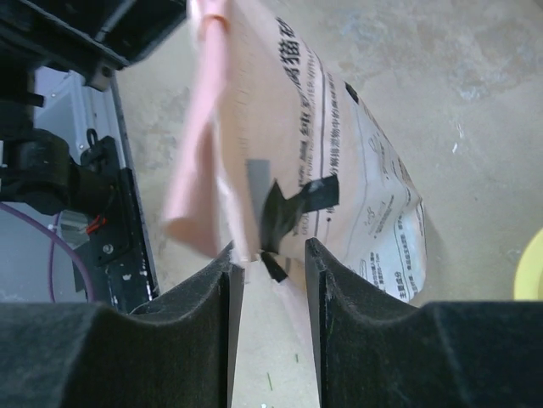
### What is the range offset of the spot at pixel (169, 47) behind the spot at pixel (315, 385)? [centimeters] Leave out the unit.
20.8

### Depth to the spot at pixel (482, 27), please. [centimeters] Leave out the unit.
33.5

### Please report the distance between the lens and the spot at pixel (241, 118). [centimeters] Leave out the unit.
12.7

